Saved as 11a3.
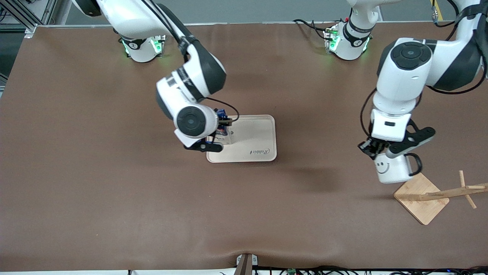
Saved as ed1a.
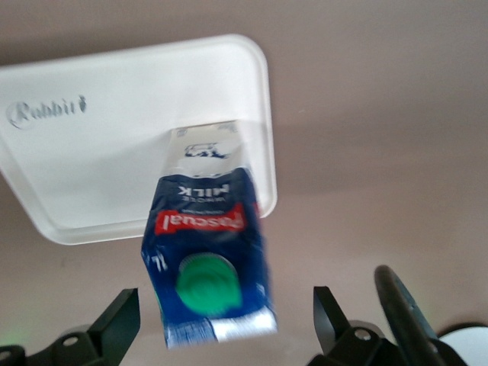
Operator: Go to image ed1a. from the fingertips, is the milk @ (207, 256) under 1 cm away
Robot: no
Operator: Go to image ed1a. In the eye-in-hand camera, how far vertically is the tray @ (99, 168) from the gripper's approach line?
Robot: 5.7 cm up
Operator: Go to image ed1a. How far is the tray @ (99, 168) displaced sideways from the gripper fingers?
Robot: 16.1 cm left
